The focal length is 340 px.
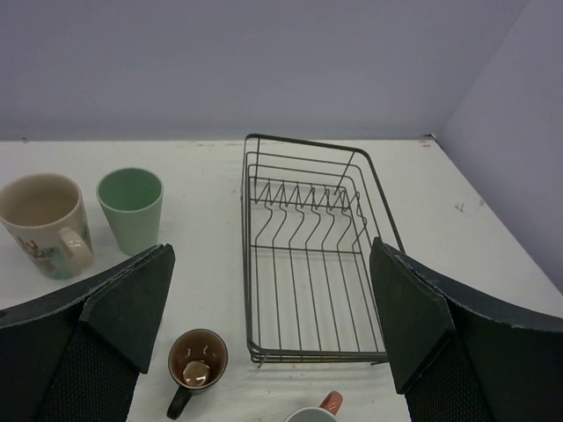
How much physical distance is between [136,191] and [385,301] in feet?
1.596

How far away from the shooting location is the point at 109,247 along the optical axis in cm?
54.9

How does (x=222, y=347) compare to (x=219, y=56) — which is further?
(x=219, y=56)

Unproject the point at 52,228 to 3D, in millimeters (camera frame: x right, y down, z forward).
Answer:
(-283, 17, 408)

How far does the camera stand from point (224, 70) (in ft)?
2.319

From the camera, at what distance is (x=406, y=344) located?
10.5 centimetres

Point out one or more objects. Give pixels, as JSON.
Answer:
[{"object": "rack", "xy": [308, 356]}]

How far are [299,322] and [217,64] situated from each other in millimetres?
523

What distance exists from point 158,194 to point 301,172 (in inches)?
14.03

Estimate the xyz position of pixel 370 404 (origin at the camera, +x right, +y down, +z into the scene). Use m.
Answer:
(0.120, 0.273, 0.486)

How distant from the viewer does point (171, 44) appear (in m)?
0.635

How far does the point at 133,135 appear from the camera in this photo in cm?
76.0

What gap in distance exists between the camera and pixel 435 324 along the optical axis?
3.45 inches

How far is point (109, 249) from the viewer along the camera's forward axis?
21.52 inches

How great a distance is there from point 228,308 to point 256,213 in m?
0.204

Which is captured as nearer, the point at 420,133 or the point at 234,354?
the point at 234,354

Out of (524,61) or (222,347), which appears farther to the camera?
(524,61)

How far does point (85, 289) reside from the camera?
101 mm
